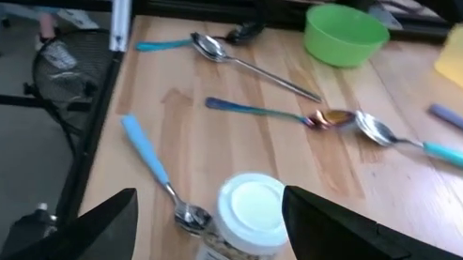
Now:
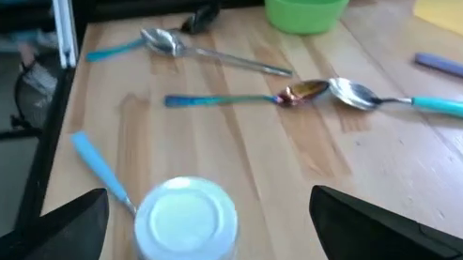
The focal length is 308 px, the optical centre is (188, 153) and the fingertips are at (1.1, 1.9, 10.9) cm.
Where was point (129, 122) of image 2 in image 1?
[172, 114]
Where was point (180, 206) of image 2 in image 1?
[256, 194]
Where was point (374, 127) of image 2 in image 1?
[388, 162]
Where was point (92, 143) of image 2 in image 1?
[140, 126]
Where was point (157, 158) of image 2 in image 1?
[196, 151]
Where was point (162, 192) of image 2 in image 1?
[242, 180]
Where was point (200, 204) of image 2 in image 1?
[271, 196]
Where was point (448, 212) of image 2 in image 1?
[441, 244]
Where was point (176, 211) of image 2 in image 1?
[253, 198]
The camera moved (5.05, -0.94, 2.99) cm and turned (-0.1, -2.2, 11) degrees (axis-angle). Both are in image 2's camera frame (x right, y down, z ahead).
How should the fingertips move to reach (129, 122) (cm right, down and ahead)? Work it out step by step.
Match in image 1: (172, 114)
Lens distortion: small
Without the rotation = (172, 114) rotated by (0.1, 2.2, -11) degrees = (177, 116)
Parallax in x = 177 - 129 = 48 px
Pixels from centre = 177 - 188 = -11 px
Depth = (focal length · move right - pixels from centre · move ahead) / parallax = (308 · 5.05 - (-11) · 2.99) / 48 = (1555.4 - (-32.89)) / 48 = 1588.29 / 48 = 33.1 cm
Right of the camera = (x - centre x) · depth / focal length = (129 - 188) · 33.1 / 308 = -6.3 cm
Down from the camera = (y - centre y) · depth / focal length = (122 - 153) · 33.1 / 308 = -3.3 cm
Offset = (right, down, depth) - fingertips = (-6.3, -3.3, 33.1) - (1.1, 1.9, 10.9) = (-7.4, -5.2, 22.2) cm
Would closing now pinch that exact spot? no
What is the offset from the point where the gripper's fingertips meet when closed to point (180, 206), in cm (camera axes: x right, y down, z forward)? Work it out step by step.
Match in image 1: (256, 194)
Lens distortion: small
Without the rotation = (256, 194) rotated by (0.1, 2.2, -11) degrees = (275, 179)
Parallax in x = 275 - 180 = 95 px
Pixels from centre = 275 - 188 = 87 px
Depth = (focal length · move right - pixels from centre · move ahead) / parallax = (308 · 5.05 - 87 · 2.99) / 95 = (1555.4 - 260.13) / 95 = 1295.27 / 95 = 13.6 cm
Right of the camera = (x - centre x) · depth / focal length = (180 - 188) · 13.6 / 308 = -0.4 cm
Down from the camera = (y - centre y) · depth / focal length = (206 - 153) · 13.6 / 308 = 2.3 cm
Offset = (right, down, depth) - fingertips = (-0.4, 2.3, 13.6) - (1.1, 1.9, 10.9) = (-1.5, 0.4, 2.7) cm
Would closing now pinch that exact spot? no
